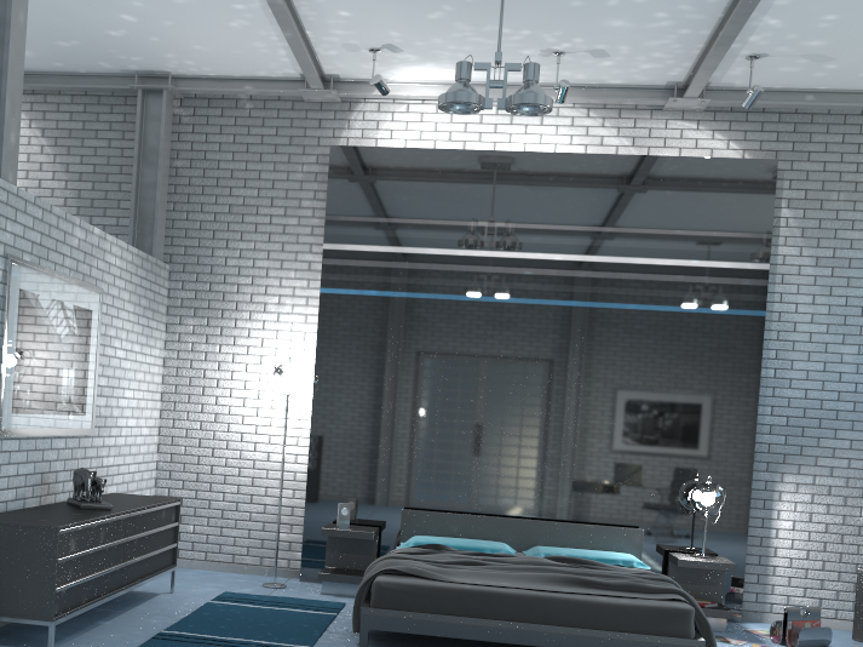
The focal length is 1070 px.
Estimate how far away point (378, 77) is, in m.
7.69
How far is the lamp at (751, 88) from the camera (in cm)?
738.0
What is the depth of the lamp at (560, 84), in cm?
757.5
